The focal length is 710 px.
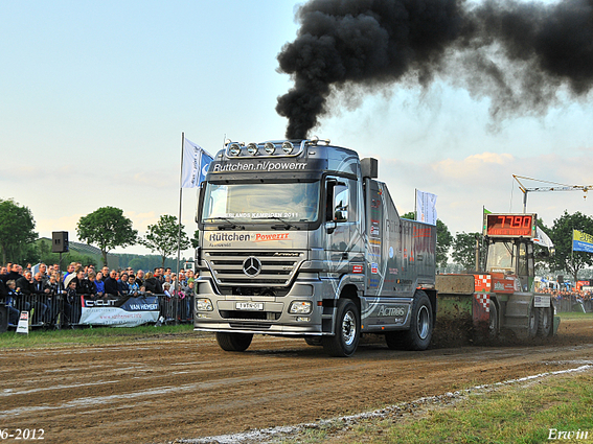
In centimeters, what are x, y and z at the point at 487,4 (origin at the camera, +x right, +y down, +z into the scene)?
(536, -609, 1978)

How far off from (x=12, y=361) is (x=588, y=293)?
5706cm

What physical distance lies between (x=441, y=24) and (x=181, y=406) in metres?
14.9

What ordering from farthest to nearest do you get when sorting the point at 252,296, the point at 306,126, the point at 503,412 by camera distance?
the point at 306,126
the point at 252,296
the point at 503,412

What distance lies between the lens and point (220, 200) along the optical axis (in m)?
13.0

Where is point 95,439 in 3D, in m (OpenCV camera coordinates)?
(-1.67, 1.81, 5.91)

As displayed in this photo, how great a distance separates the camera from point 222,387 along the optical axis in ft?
29.7

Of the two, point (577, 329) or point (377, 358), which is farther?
point (577, 329)

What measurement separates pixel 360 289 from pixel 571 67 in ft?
34.5

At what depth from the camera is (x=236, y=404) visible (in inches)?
308

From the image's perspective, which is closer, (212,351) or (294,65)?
(212,351)

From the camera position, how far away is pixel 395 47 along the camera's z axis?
61.5 ft

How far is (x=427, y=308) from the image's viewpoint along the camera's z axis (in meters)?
16.5

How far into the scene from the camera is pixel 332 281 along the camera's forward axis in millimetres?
12643

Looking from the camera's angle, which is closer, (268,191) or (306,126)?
(268,191)

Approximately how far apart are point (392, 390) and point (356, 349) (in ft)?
18.6

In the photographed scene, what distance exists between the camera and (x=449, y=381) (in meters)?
10.2

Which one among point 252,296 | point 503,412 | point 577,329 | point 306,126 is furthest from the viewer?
point 577,329

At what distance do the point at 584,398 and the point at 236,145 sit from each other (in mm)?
7629

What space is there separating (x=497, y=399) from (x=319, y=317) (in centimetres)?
440

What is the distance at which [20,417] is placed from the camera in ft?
21.9

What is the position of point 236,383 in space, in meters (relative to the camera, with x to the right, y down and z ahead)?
(-0.79, 2.14, 9.38)

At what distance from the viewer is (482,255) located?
23442 millimetres
